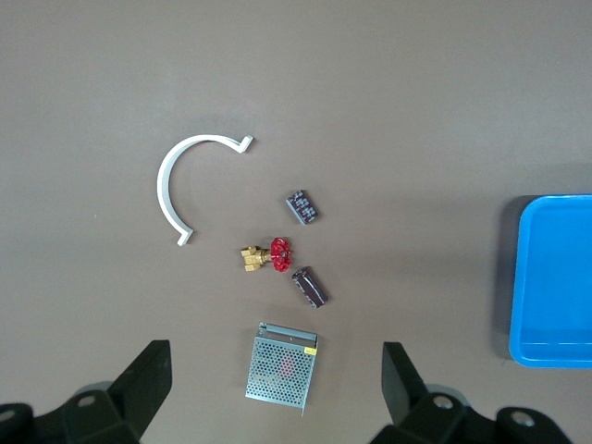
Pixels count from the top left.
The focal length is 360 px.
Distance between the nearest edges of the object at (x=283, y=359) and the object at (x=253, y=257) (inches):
3.8 in
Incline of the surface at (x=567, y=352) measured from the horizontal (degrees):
57 deg
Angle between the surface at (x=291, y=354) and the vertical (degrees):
89 deg
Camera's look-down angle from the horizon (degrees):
79 deg
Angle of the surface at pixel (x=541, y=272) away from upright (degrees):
89 deg
